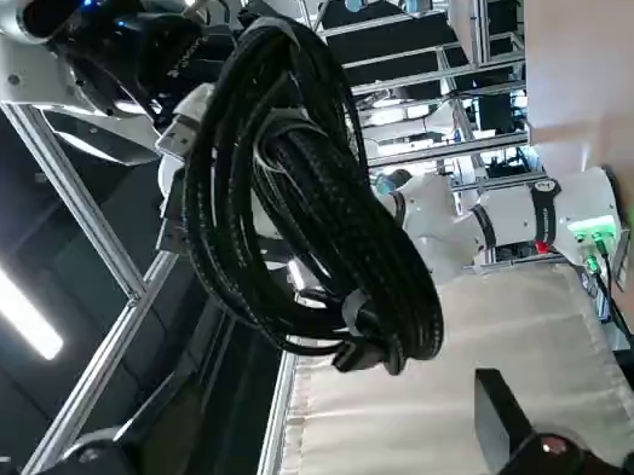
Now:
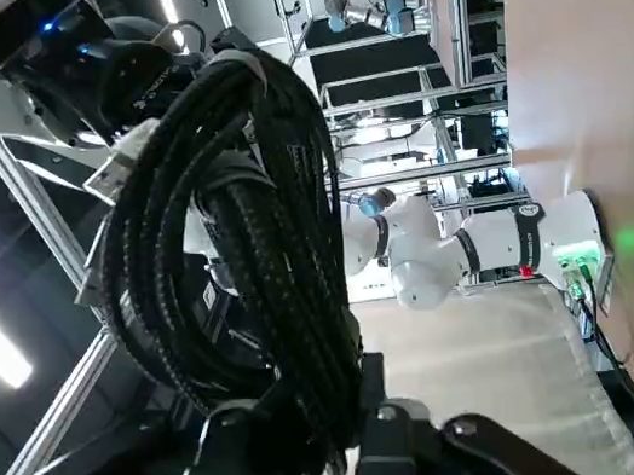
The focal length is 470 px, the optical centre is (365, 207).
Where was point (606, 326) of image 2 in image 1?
[621, 301]
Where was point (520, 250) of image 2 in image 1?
[536, 225]
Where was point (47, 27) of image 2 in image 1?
[87, 1]
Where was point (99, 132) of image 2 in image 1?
[138, 100]
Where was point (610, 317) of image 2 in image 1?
[625, 291]
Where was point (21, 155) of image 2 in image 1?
[60, 127]
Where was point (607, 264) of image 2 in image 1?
[624, 239]
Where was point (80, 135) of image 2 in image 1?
[118, 105]
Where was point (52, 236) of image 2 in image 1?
[82, 213]
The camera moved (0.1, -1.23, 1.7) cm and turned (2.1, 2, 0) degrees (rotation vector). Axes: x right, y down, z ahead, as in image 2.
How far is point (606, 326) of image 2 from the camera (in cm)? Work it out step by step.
In image 1: (621, 301)
Lens distortion: small
Without the rotation = (621, 301) rotated by (-2.1, -2, 0) degrees = (602, 317)
Shift in y = 317 - 326 = -9 px, too small to triangulate
Depth by eye: about 89.8 cm
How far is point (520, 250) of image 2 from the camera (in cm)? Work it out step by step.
In image 1: (536, 225)
Lens distortion: small
Without the rotation = (536, 225) rotated by (-2.1, -2, 0) degrees = (518, 242)
Shift in y = 242 - 250 = -8 px, too small to triangulate
Depth by eye: about 86.8 cm
